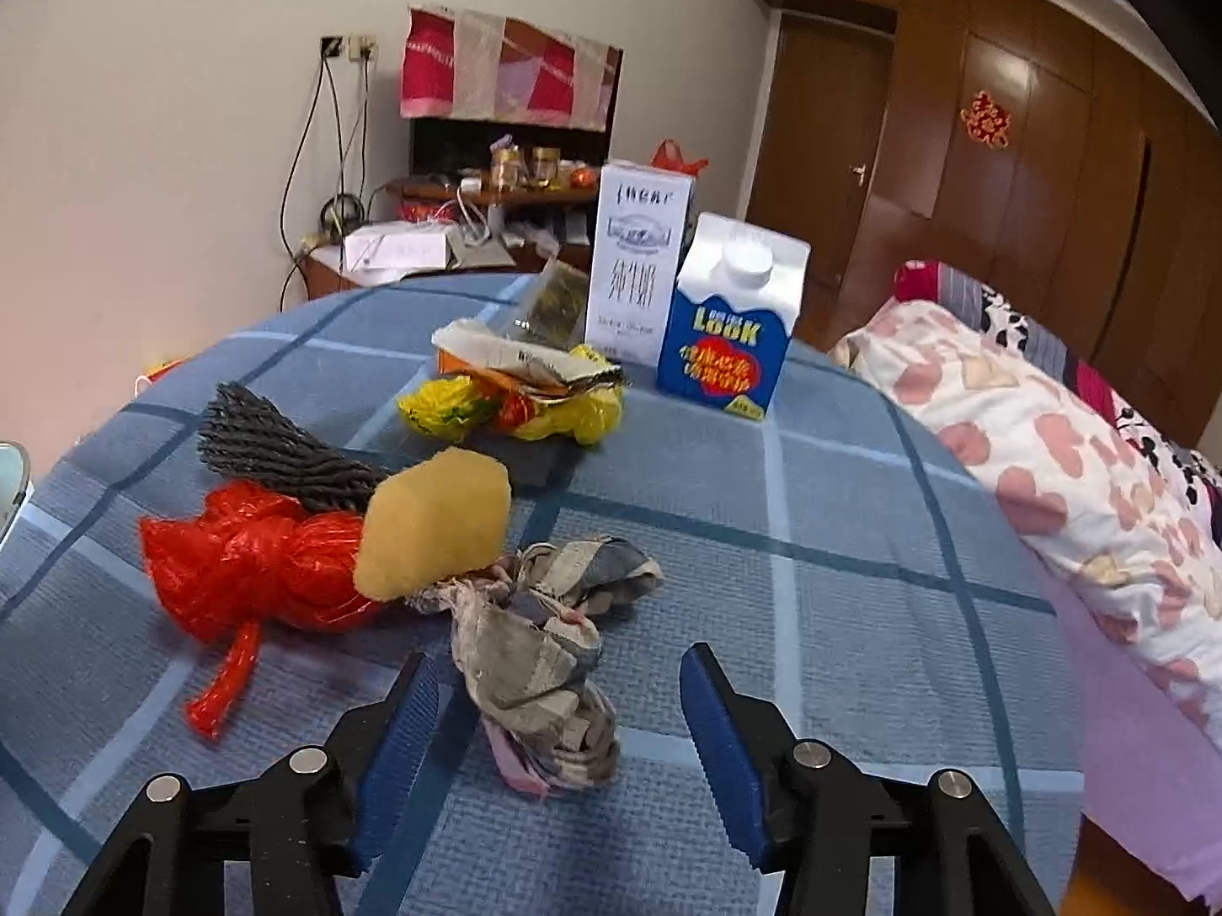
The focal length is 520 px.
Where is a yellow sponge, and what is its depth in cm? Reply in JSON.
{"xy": [435, 520], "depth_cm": 12.5}
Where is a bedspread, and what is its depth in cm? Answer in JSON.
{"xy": [856, 585], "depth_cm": 20.3}
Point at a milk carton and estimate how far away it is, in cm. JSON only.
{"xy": [739, 284], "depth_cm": 25.6}
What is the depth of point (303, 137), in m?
1.004
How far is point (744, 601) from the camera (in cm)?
19.6
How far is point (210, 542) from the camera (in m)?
0.138
